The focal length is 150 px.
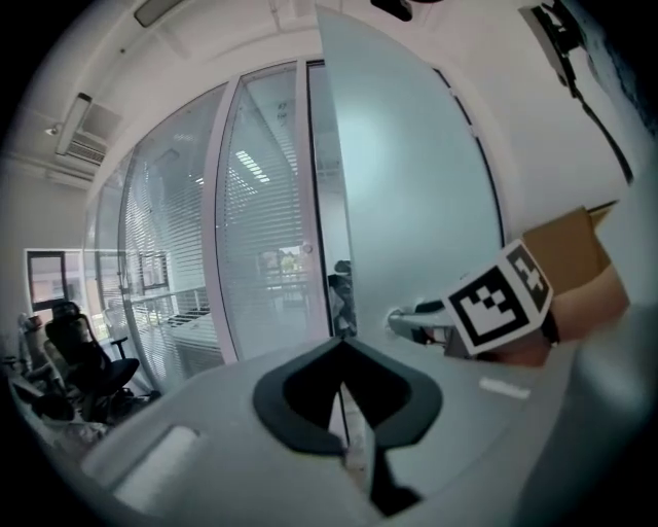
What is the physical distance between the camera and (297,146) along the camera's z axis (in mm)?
503

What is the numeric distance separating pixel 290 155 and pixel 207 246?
48.2 cm

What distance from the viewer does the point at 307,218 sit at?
517 mm

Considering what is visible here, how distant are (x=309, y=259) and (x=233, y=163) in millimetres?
522

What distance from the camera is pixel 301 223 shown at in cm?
52.0

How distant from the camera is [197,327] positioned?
1.784ft

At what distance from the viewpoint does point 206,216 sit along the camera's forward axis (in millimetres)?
512

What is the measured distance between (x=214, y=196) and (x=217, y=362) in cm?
74.9

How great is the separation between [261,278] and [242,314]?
0.178 metres

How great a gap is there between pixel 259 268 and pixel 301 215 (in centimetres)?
24.4

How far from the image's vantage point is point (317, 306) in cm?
52.5

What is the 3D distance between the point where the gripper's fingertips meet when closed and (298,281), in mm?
441

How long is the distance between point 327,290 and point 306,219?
0.259m

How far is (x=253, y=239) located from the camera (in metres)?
0.529

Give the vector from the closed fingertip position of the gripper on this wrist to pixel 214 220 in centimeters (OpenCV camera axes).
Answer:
(-48.3, -21.5, 40.3)

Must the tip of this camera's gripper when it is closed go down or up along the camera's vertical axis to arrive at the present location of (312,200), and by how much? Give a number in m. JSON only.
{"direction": "up", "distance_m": 0.266}

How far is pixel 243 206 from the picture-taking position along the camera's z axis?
0.522 m

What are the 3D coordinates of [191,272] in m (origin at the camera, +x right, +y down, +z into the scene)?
(-0.615, 0.046, 0.528)

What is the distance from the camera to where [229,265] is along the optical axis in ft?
1.752

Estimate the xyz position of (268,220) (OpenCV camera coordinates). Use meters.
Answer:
(-0.236, -0.147, 0.524)

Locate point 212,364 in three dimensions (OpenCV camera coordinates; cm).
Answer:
(-59.3, 50.3, 55.2)
